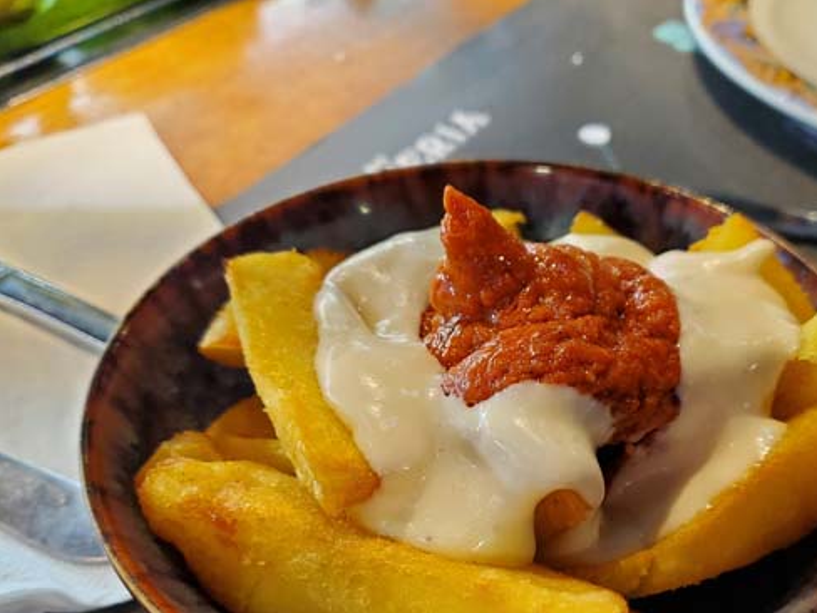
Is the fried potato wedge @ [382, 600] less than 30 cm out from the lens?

yes

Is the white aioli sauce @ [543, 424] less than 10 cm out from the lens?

no

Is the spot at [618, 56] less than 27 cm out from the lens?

no

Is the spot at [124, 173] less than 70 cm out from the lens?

yes

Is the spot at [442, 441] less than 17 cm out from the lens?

no

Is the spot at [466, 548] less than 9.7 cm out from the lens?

no

